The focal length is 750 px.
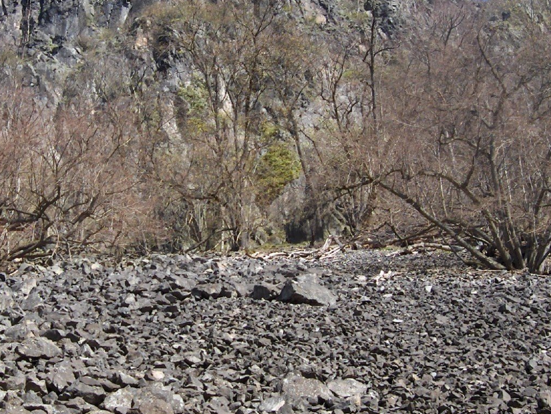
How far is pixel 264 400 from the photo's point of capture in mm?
5360

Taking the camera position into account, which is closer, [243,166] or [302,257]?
[302,257]

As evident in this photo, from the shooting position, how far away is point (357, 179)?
706 inches

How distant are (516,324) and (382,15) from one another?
2084 inches

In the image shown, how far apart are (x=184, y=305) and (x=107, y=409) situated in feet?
9.98

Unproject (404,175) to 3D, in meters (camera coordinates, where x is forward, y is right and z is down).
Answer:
(12.65, 2.11, -0.53)

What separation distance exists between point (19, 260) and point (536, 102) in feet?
35.5

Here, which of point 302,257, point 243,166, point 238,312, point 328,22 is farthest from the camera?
point 328,22

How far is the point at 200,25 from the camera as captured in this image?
912 inches

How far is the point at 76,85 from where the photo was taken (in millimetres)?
29041

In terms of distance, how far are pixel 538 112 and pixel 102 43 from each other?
4022 cm

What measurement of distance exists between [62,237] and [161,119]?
1134cm

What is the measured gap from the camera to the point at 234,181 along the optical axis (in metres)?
19.3

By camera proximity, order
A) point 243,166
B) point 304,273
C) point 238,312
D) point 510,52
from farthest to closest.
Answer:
point 510,52, point 243,166, point 304,273, point 238,312

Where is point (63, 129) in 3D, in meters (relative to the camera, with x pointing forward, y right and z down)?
(15.39, -4.43, -1.63)

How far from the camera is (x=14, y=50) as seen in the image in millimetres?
48208

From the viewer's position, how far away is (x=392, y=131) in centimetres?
1774

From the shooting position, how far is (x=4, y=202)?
39.4ft

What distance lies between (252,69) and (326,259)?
8429mm

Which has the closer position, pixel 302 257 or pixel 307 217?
pixel 302 257

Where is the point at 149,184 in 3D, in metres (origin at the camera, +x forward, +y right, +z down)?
(18.65, -3.15, -0.57)

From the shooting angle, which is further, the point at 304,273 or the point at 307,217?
the point at 307,217

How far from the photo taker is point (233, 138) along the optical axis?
22.5 metres
